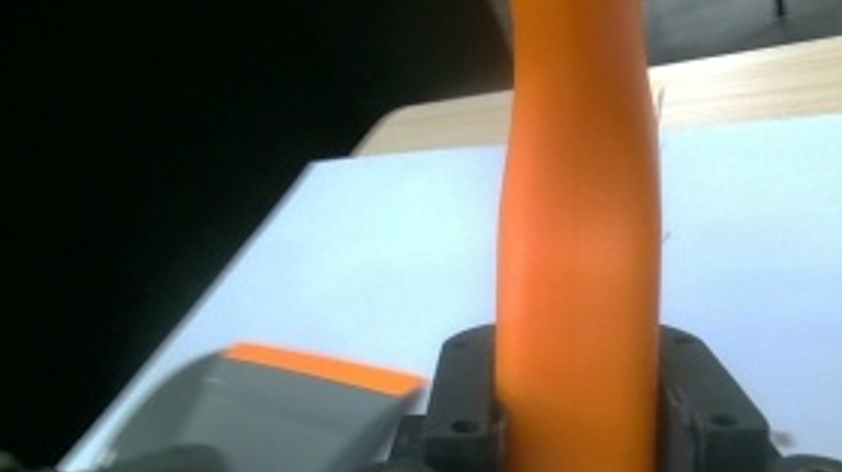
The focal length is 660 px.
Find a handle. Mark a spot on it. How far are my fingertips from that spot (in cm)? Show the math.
Where the fingertips would meet: at (558, 376), depth ~ 11.2 cm
Handle: at (578, 431), depth ~ 8.3 cm
Forward = object depth - fingertip depth = 8.3 - 11.2 = -2.9 cm
Right of the fingertips ~ 0.0 cm
Down from the fingertips ~ 0.5 cm
Total distance = sqrt(forward**2 + right**2 + down**2) = sqrt((-2.9)**2 + 0.0**2 + 0.5**2) = 2.9 cm
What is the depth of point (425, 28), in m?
1.18
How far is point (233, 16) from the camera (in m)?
0.92
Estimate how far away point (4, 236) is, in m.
0.74
